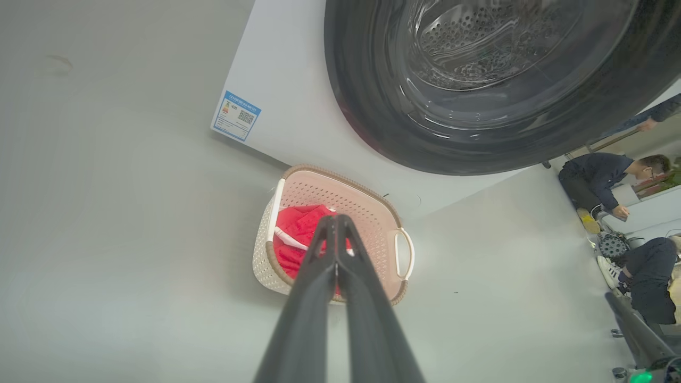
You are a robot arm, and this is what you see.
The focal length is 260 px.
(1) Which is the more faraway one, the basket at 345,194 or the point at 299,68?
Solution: basket at 345,194
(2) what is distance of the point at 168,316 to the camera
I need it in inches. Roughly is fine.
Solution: 15
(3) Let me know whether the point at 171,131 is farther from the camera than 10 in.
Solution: Yes.
